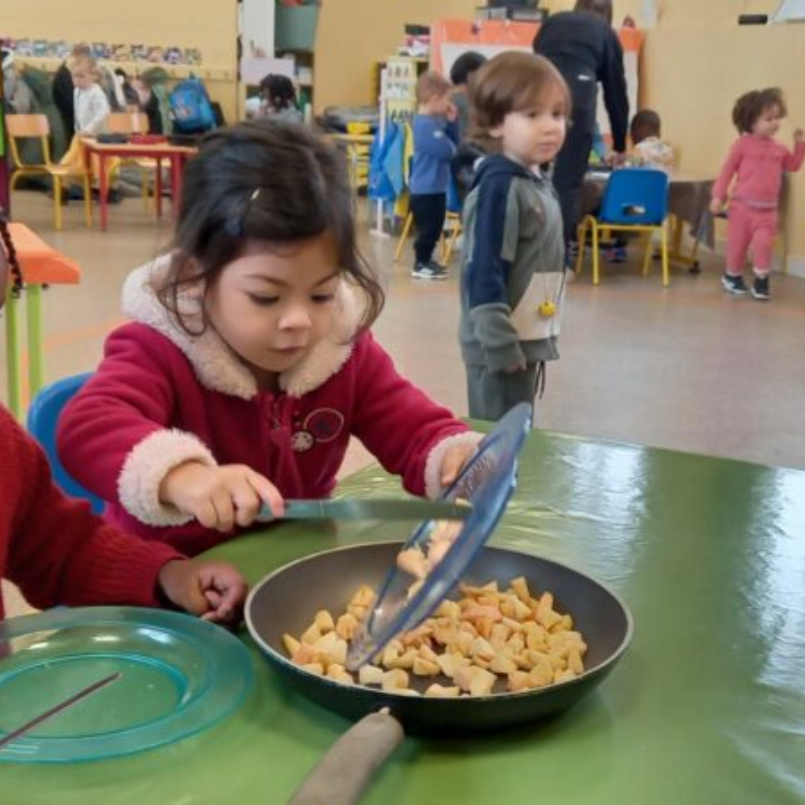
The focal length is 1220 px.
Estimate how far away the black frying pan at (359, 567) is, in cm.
105.7
